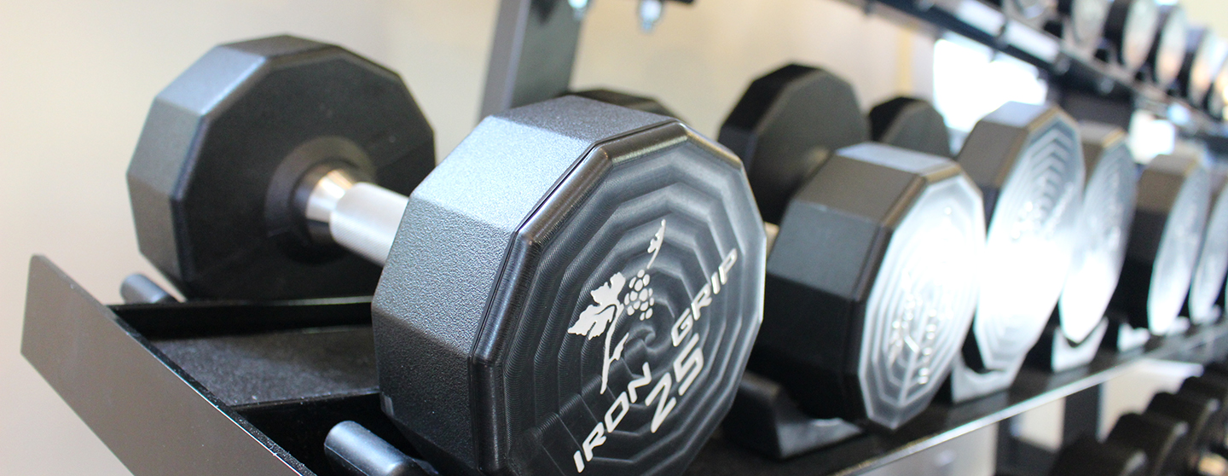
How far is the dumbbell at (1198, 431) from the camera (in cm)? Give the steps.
Endpoints: (1178, 392), (1178, 472)
Real size ≈ 12.9 cm
Size in pixels = 472 − 392 = 80 px
Focal length ≈ 800 px
Depth = focal length × real size ÷ size in pixels = 800 × 12.9 ÷ 80 = 129.0 cm
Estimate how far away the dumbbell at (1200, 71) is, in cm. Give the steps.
Endpoints: (1214, 32), (1182, 95)
Real size ≈ 13.2 cm
Size in pixels = √((1214 − 1182)² + (95 − 32)²) = 71 px
Depth = focal length × real size ÷ size in pixels = 800 × 13.2 ÷ 71 = 148.7 cm
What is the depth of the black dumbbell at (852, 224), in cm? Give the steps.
Endpoints: (823, 68), (823, 418)
Real size ≈ 23.4 cm
Size in pixels = 418 − 68 = 350 px
Depth = focal length × real size ÷ size in pixels = 800 × 23.4 ÷ 350 = 53.5 cm
